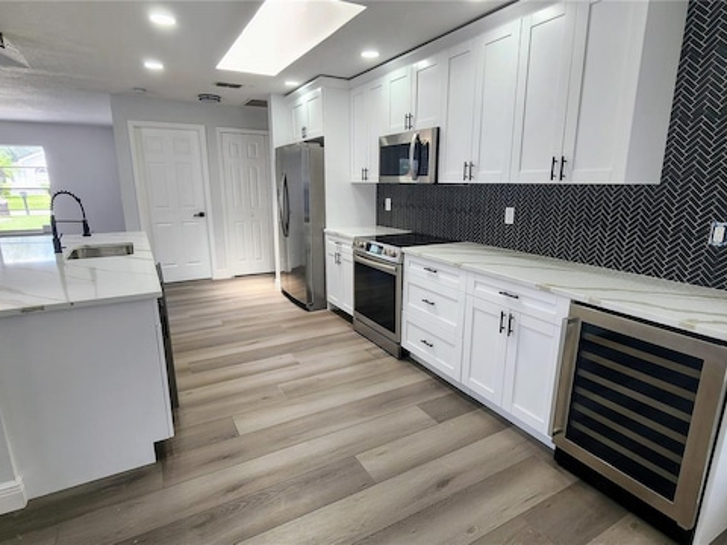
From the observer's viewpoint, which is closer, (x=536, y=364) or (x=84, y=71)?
(x=536, y=364)

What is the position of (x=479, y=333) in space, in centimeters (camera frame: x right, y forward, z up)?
(69, 237, -37)

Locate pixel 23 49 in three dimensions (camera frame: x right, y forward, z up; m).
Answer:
(-2.62, 3.08, 1.72)

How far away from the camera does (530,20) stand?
218 centimetres

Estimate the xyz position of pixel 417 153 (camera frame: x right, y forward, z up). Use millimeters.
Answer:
(414, 3047, 914)

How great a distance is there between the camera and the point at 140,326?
183 centimetres

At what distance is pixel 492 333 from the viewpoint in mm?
2276

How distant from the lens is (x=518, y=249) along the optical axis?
2815mm

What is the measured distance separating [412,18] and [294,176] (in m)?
2.11

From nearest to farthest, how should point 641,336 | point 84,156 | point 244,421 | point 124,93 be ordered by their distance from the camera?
point 641,336
point 244,421
point 124,93
point 84,156

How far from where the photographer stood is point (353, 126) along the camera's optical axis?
397 cm

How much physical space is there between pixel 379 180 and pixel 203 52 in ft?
5.70

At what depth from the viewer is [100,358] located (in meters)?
1.78

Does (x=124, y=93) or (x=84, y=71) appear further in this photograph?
(x=124, y=93)

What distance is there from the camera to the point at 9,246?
116 inches

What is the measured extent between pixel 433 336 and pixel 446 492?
1113 mm

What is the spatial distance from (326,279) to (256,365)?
1.45m

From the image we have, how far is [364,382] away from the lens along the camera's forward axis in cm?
280

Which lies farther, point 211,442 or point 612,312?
point 211,442

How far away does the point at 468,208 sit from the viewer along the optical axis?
10.5ft

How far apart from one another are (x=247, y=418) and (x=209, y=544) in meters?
0.84

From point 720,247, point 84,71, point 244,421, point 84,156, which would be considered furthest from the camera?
point 84,156

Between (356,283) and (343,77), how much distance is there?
2043mm
